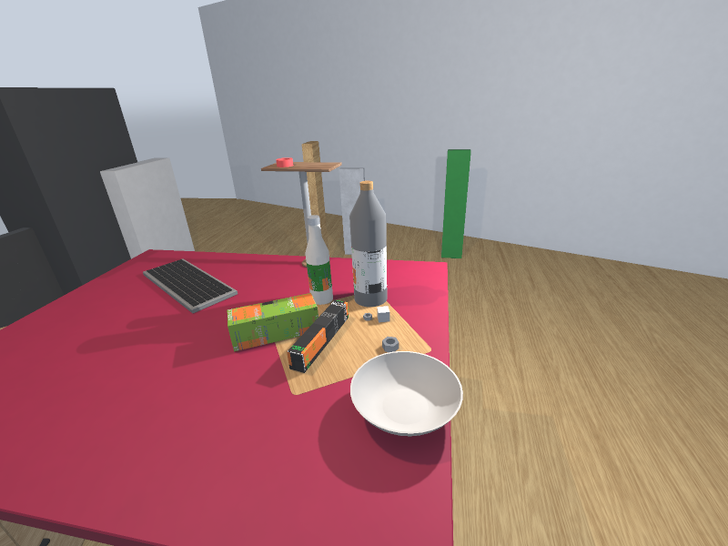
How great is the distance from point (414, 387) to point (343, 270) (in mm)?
537

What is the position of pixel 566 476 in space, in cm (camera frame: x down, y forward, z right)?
(82.3, 146.0, 81.9)

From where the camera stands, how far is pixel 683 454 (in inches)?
60.01

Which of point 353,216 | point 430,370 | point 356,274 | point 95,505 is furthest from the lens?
point 356,274

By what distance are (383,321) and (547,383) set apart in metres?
1.48

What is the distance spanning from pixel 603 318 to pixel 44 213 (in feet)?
11.77

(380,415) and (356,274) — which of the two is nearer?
(380,415)

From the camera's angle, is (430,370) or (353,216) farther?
(353,216)

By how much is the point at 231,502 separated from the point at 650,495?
5.386 feet

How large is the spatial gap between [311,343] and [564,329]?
7.019ft

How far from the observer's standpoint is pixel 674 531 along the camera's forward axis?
1265 millimetres

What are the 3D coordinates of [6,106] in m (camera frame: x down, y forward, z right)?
(-0.871, 1.893, -1.874)

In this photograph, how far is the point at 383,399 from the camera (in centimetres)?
64.6

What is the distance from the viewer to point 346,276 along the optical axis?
1.10m

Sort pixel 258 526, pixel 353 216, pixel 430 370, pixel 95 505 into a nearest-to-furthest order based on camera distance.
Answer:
pixel 258 526 < pixel 95 505 < pixel 430 370 < pixel 353 216

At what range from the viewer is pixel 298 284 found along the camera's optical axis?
106.3 cm

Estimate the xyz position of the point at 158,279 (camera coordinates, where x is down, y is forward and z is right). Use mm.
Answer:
(21, 1089, -619)

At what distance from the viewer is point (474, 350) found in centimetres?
218.2

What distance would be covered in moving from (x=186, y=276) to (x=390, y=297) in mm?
633

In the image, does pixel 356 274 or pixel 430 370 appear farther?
pixel 356 274

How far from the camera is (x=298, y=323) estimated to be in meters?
0.82

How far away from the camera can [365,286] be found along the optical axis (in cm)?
90.7

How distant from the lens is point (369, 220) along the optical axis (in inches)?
32.65
